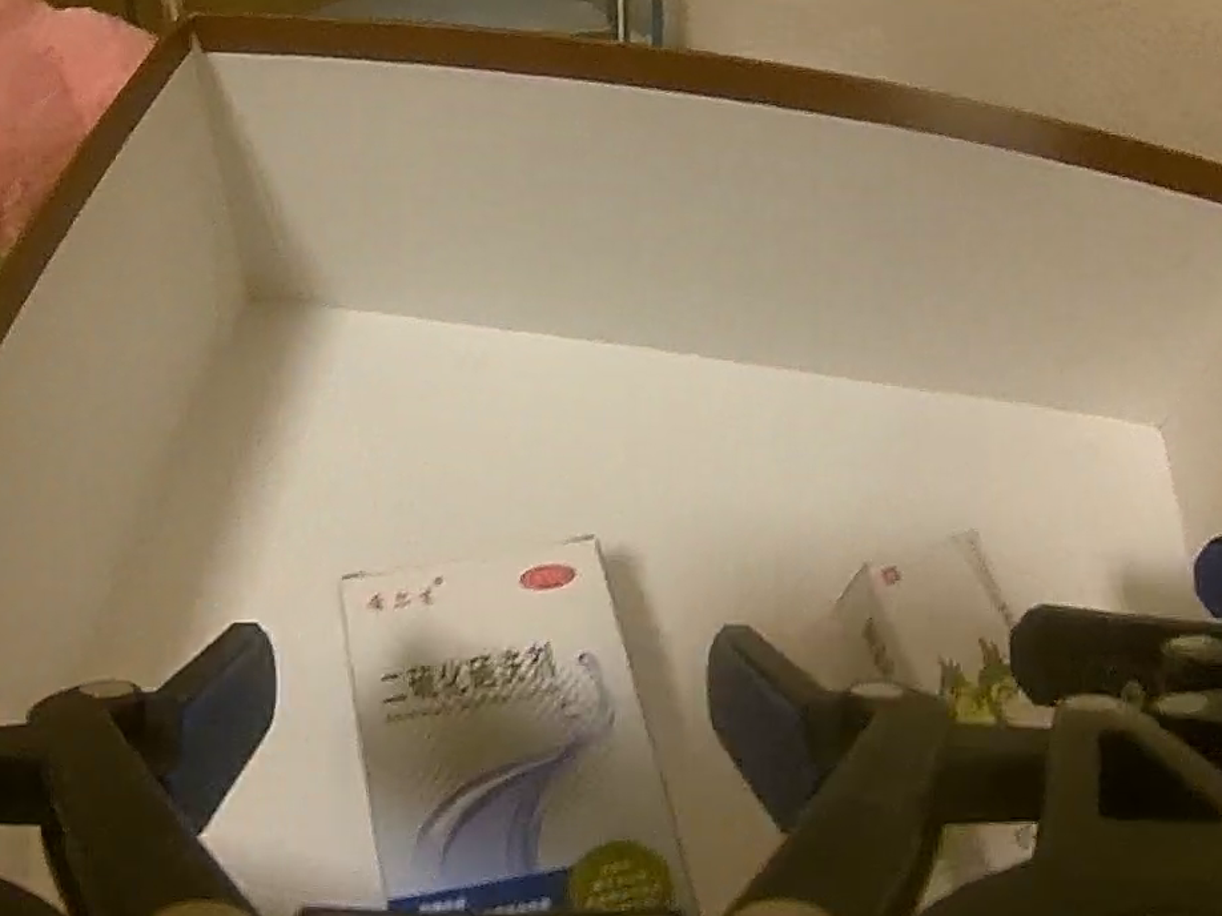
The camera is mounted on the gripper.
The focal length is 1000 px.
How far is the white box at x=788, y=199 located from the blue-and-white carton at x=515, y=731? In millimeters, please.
Close to 159 millimeters.
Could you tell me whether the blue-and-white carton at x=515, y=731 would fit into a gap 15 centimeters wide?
Yes
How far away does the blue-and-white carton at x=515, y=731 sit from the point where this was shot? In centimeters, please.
It's roughly 21.0 centimeters from the lens.
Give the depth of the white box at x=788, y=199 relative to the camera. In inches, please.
Around 10.4 inches.
